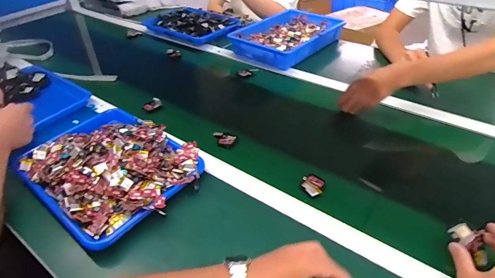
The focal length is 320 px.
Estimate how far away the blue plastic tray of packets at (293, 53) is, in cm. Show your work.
Endpoints: (242, 56), (339, 18)
True span ~ 36.1 cm
Apparent span = sqrt((339 - 242)**2 + (56 - 18)**2) = 104 px
Distance from the camera = focal length * true span / apparent span = 320 * 36.1 / 104 = 111.1 cm
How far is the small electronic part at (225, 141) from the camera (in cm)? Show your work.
Endpoints: (212, 134), (237, 140)
True span ~ 5.8 cm
Apparent span = sqrt((237 - 212)**2 + (140 - 134)**2) = 26 px
Distance from the camera = focal length * true span / apparent span = 320 * 5.8 / 26 = 71.4 cm
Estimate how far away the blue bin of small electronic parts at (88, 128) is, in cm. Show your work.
Endpoints: (64, 228), (174, 141)
True span ~ 27.2 cm
Apparent span = sqrt((174 - 64)**2 + (228 - 141)**2) = 140 px
Distance from the camera = focal length * true span / apparent span = 320 * 27.2 / 140 = 62.2 cm
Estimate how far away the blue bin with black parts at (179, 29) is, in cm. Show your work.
Endpoints: (142, 23), (241, 22)
True span ~ 36.7 cm
Apparent span = sqrt((241 - 142)**2 + (23 - 22)**2) = 99 px
Distance from the camera = focal length * true span / apparent span = 320 * 36.7 / 99 = 118.6 cm
